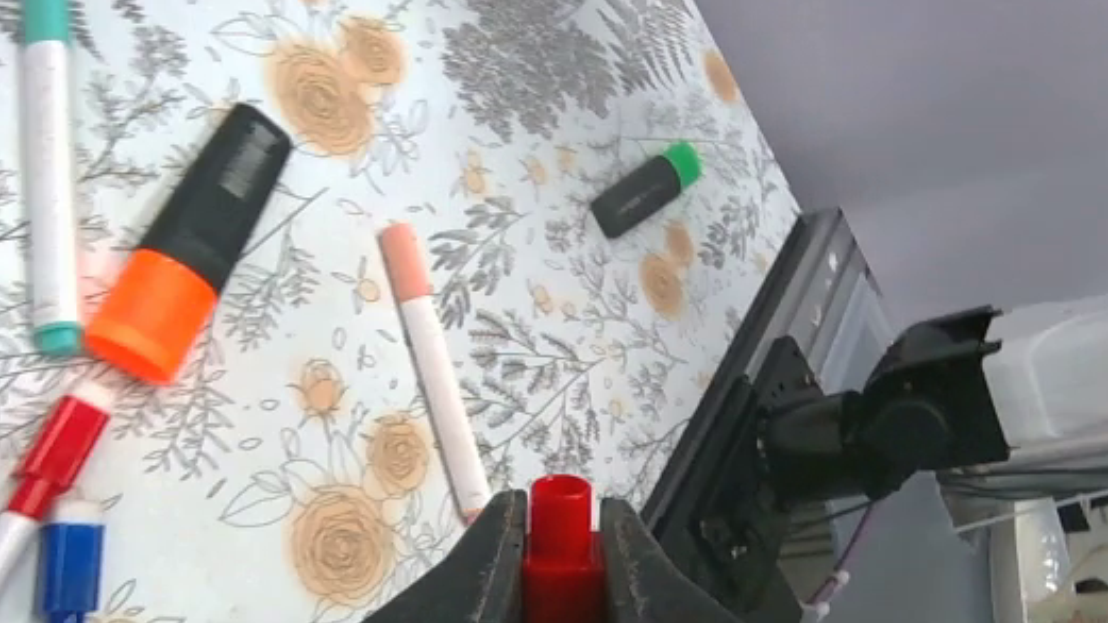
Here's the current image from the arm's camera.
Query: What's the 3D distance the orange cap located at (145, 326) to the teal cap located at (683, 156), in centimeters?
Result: Somewhere around 34.9 centimeters.
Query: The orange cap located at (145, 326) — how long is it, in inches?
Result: Estimated 1.4 inches.
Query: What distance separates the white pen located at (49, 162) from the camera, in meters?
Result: Roughly 0.234 meters from the viewpoint.
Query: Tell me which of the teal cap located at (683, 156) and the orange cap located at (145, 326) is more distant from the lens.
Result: I'd go with the teal cap.
